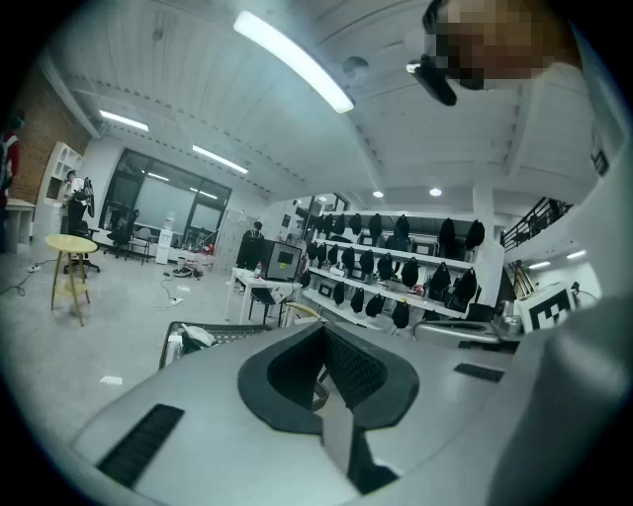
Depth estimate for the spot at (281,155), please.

It's 253.2 cm away.

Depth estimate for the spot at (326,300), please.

It's 191.8 cm away.

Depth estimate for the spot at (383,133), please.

It's 152.3 cm away.

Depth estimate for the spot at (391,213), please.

It's 151.7 cm away.

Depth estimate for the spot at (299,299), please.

It's 200.1 cm away.

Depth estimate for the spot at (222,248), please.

It's 364.3 cm away.

